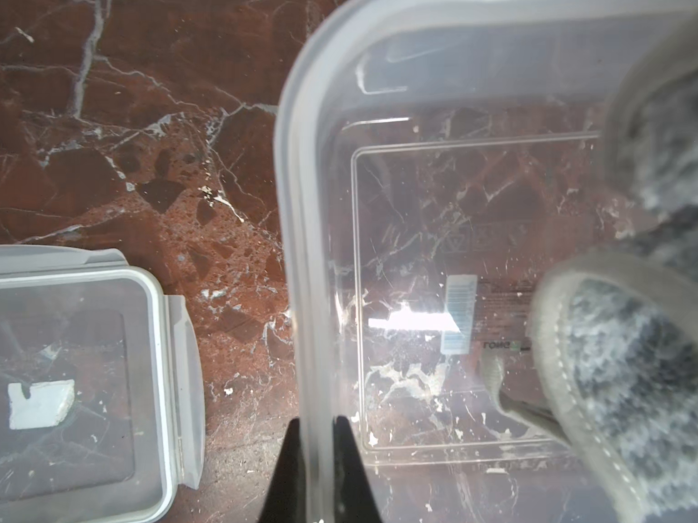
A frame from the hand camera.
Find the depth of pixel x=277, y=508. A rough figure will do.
0.06 metres
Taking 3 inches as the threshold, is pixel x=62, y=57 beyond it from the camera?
yep
